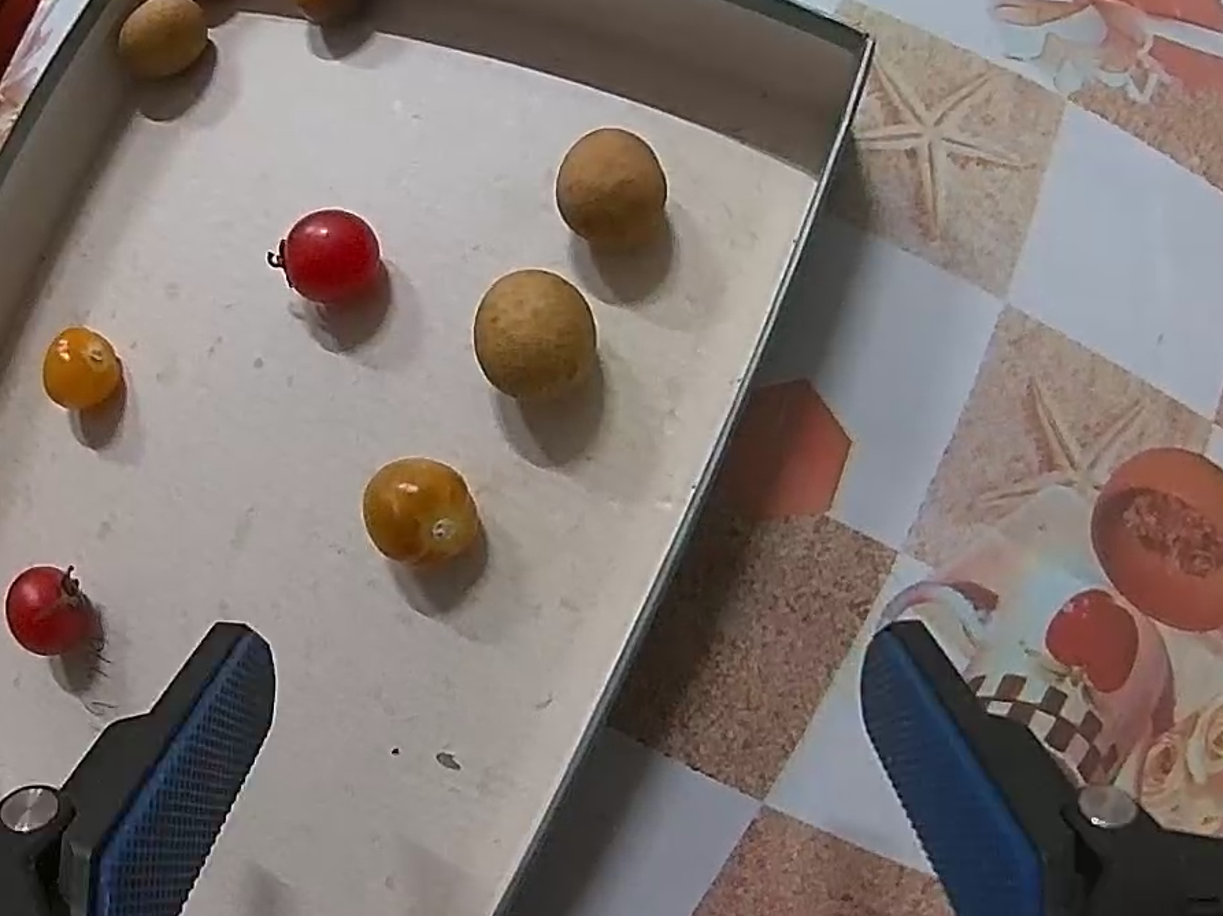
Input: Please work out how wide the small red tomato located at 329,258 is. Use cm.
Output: About 2.2 centimeters.
